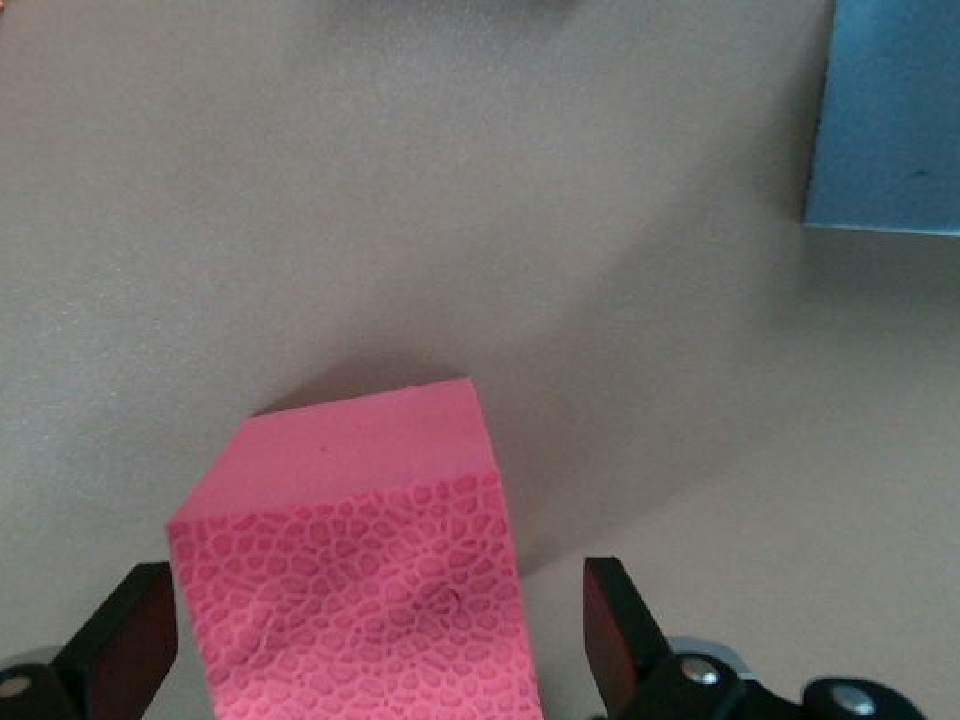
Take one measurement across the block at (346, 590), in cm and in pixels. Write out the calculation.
Real span ≈ 5.7 cm
Endpoints: (193, 618), (513, 560)
Span in pixels = √((513 - 193)² + (618 - 560)²) = 325 px
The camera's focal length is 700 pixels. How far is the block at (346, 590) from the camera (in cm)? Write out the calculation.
Distance from the camera = focal length · real span / span in pixels = 700 · 5.7 / 325 = 12.3 cm
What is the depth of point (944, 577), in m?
0.19
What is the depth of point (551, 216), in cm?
17.2
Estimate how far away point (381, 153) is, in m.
0.17
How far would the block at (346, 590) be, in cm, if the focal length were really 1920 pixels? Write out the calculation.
Distance from the camera = focal length · real span / span in pixels = 1920 · 5.7 / 325 = 33.7 cm
